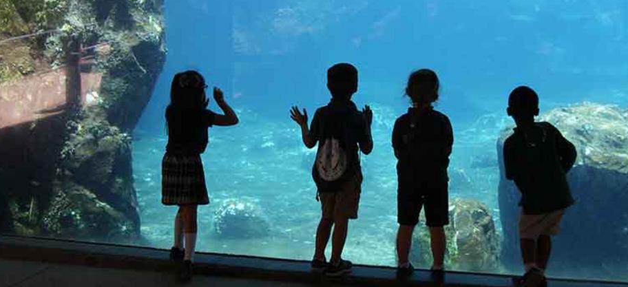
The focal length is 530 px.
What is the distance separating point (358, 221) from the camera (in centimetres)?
1636

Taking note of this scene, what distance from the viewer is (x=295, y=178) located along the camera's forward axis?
24084 millimetres

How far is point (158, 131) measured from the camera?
90.4ft

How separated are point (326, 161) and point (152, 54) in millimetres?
12096

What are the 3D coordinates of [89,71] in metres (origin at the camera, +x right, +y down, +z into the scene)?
(-3.73, -1.19, 8.77)

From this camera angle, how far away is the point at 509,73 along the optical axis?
71.3 meters

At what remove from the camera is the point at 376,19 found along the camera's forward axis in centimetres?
7455

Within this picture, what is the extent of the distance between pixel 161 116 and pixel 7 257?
26.2m

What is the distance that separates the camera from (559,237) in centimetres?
1098

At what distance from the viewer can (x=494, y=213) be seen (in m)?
18.0

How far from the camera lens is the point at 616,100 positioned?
4703 centimetres

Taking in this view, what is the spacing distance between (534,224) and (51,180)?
701 centimetres

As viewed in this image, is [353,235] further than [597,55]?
No

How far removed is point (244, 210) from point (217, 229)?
0.94m

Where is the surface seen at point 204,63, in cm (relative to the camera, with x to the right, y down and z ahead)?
(-1018, -745, 4933)

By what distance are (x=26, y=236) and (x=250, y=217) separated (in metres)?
12.7

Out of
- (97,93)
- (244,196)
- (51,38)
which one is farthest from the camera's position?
(244,196)

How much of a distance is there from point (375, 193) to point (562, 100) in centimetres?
4166

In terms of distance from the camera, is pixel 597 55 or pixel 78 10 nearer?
pixel 78 10

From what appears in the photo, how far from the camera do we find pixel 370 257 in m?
12.3

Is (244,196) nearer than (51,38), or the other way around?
(51,38)

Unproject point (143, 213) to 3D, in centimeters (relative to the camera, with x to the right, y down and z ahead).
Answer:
(-503, 205, 1558)

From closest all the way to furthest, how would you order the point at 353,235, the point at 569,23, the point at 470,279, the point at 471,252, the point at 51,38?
the point at 470,279 < the point at 51,38 < the point at 471,252 < the point at 353,235 < the point at 569,23
